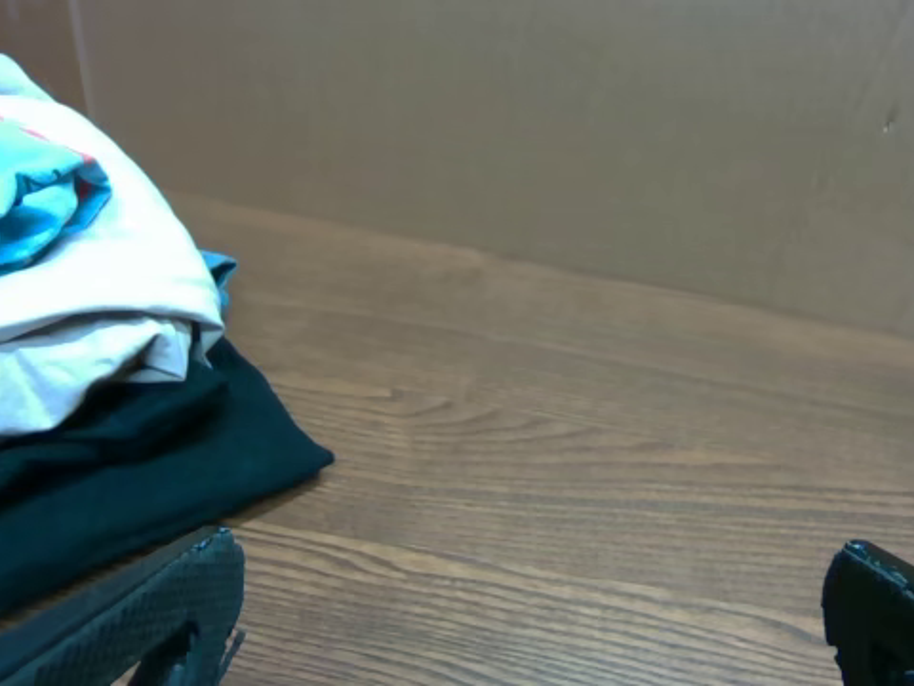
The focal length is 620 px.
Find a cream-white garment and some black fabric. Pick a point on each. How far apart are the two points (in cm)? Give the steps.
Cream-white garment: at (103, 315), depth ≈ 24.9 cm
Black fabric: at (73, 517), depth ≈ 24.3 cm
Difference in the image plane ≈ 8.1 cm
Depth difference = 24.9 − 24.3 = 0.6 cm
Straight-line distance = √(difference in the image plane² + depth difference²) = √(8.1² + 0.6²) = 8.1 cm
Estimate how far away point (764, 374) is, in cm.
51.2
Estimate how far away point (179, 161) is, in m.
0.59
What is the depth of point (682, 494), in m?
0.37
